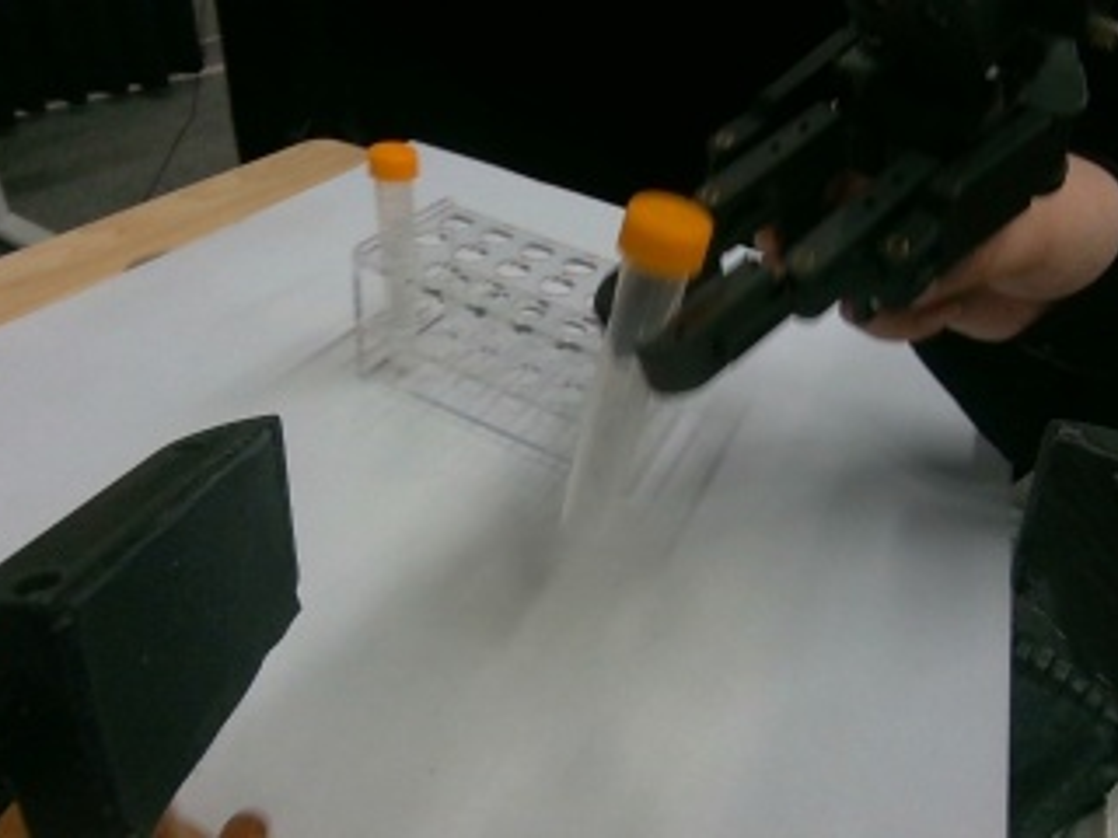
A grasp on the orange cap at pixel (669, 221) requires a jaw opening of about 0.020 m.
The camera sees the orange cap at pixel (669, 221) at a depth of 0.175 m.
